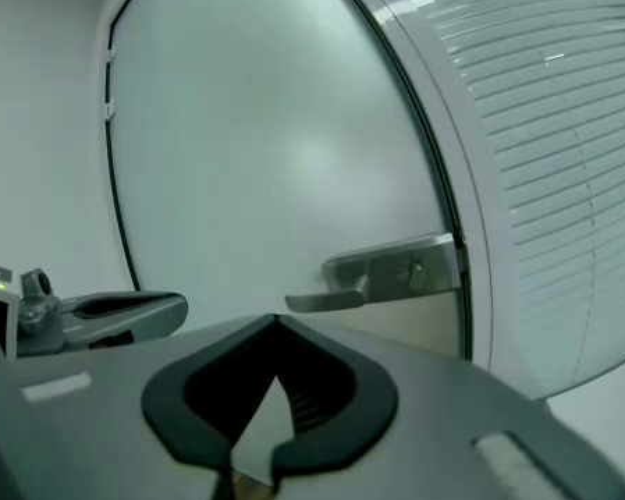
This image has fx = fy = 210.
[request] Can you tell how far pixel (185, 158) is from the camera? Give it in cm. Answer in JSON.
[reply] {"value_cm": 34}
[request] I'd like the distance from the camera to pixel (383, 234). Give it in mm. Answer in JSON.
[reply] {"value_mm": 270}
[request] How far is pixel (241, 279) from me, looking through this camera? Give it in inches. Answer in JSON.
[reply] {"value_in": 14}
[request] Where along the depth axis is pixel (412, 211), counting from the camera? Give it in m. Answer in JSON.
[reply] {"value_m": 0.25}
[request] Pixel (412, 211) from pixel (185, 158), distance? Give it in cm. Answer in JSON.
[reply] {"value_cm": 40}
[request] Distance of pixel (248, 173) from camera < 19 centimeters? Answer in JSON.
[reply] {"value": false}
